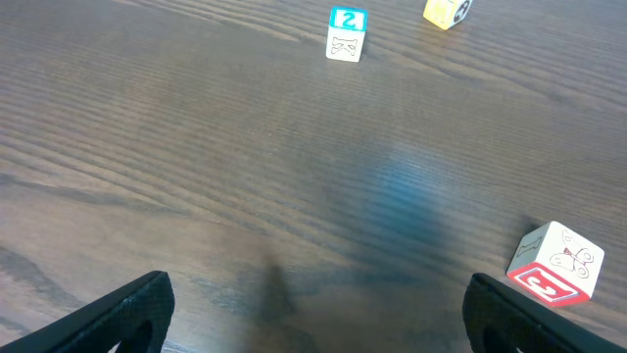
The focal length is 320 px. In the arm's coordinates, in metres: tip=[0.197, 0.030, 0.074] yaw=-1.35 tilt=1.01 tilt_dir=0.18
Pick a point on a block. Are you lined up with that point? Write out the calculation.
Block: at (349, 19)
Going straight down, the gripper lands at: (302, 325)
Error right in the picture ≈ 0.029 m
Error up in the picture ≈ 0.222 m
Picture right, in the arm's axes = (cos(yaw), sin(yaw)) = (cos(-1.35), sin(-1.35)) = (0.219, -0.976)
Picture up, in the arm's axes = (-sin(yaw), cos(yaw)) = (0.976, 0.219)
Move = error right * picture right + error up * picture up = 0.029 * (0.219, -0.976) + 0.222 * (0.976, 0.219) = (0.223, 0.020) m
Target = tip + move = (0.197, 0.030) + (0.223, 0.020) = (0.420, 0.050) m
Distance to move = sqrt(0.223^2 + 0.020^2) = 0.224 m
Lined up (within 0.02 m)? 0.224 >= 0.02, so no
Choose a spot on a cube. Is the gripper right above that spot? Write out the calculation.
Cube: at (449, 15)
Going straight down, the gripper lands at: (302, 325)
Error right in the picture ≈ 0.128 m
Error up in the picture ≈ 0.265 m
Picture right, in the arm's axes = (cos(yaw), sin(yaw)) = (cos(-1.35), sin(-1.35)) = (0.219, -0.976)
Picture up, in the arm's axes = (-sin(yaw), cos(yaw)) = (0.976, 0.219)
Move = error right * picture right + error up * picture up = 0.128 * (0.219, -0.976) + 0.265 * (0.976, 0.219) = (0.287, -0.067) m
Target = tip + move = (0.197, 0.030) + (0.287, -0.067) = (0.484, -0.037) m
Distance to move = sqrt(0.287^2 + (-0.067)^2) = 0.295 m
Lined up (within 0.02 m)? 0.295 >= 0.02, so no
